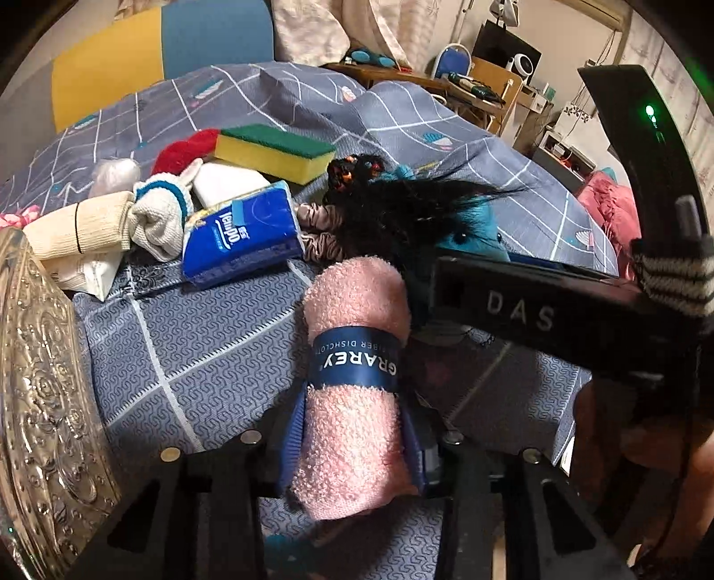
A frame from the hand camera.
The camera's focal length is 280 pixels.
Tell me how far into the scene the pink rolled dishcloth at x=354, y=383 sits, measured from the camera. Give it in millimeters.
100 millimeters

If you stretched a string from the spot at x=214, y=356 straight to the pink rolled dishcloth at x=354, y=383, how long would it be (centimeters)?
8.2 centimeters

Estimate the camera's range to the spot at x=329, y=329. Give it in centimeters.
11.9 centimeters

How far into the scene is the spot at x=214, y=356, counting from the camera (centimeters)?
13.4 centimeters

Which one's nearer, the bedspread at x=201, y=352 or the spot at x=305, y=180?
the bedspread at x=201, y=352

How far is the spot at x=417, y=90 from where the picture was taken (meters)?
0.400 meters

